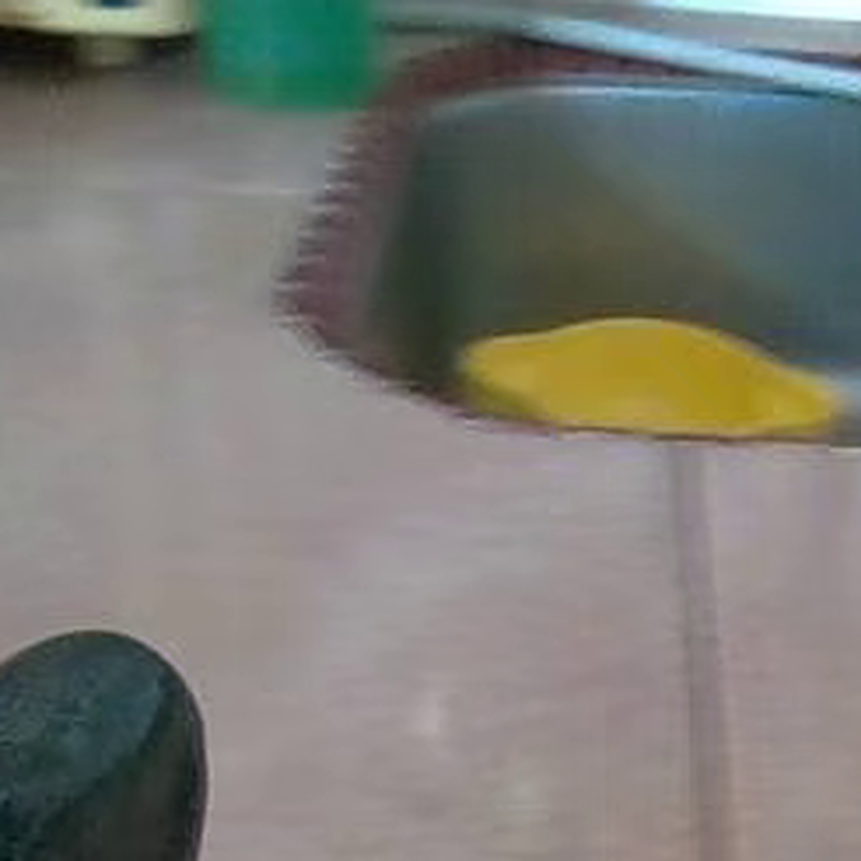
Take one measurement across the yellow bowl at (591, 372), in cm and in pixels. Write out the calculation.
True span ≈ 14.7 cm
Opposite edges: (460, 366), (830, 385)
Apparent span = √((830 - 460)² + (385 - 366)²) = 370 px
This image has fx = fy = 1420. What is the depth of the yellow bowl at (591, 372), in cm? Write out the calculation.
Depth = focal length × true span / apparent span = 1420 × 14.7 / 370 = 56.4 cm
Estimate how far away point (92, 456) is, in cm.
28.4
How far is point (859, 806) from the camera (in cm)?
20.9
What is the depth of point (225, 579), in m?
0.25
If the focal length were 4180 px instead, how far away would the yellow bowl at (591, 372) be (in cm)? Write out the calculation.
Depth = focal length × true span / apparent span = 4180 × 14.7 / 370 = 166.1 cm
